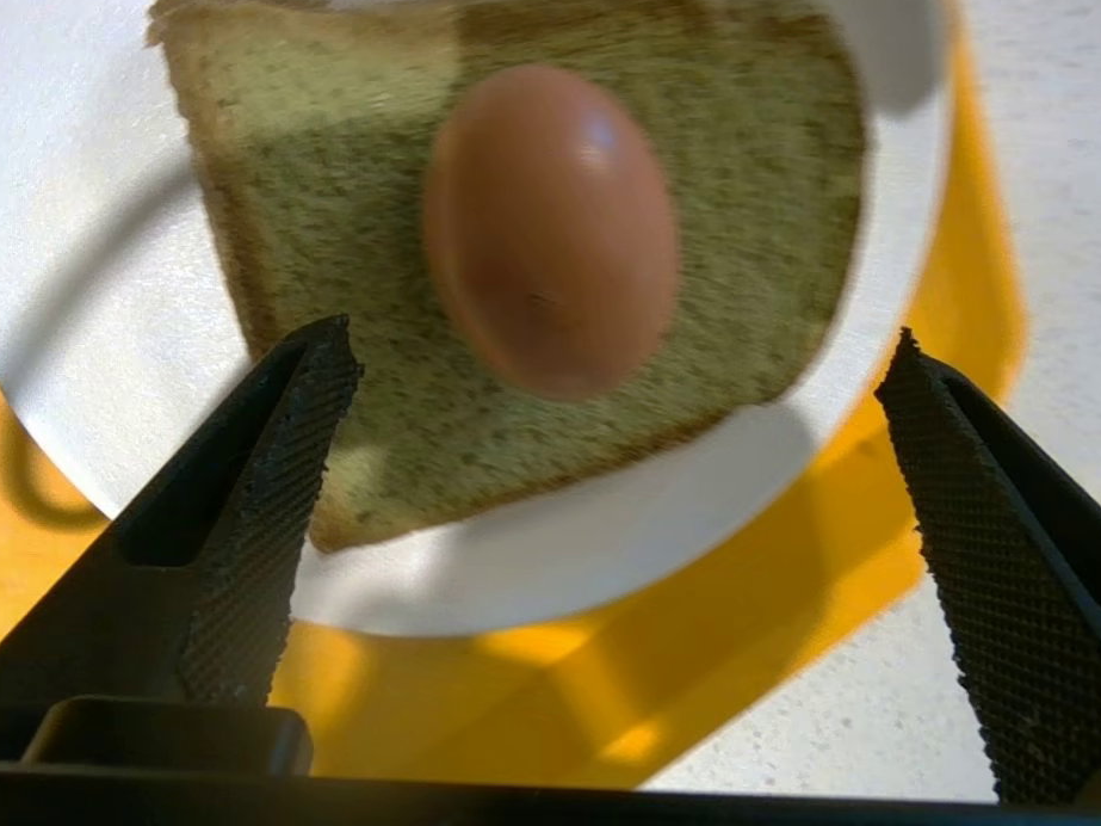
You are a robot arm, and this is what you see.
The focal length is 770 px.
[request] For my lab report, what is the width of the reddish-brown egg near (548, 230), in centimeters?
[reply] Roughly 4.4 centimeters.
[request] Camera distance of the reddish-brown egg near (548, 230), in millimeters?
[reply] Roughly 123 millimeters.
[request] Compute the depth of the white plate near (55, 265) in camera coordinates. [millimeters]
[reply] Roughly 138 millimeters.
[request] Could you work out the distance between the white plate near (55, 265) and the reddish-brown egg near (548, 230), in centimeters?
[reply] Roughly 8.9 centimeters.
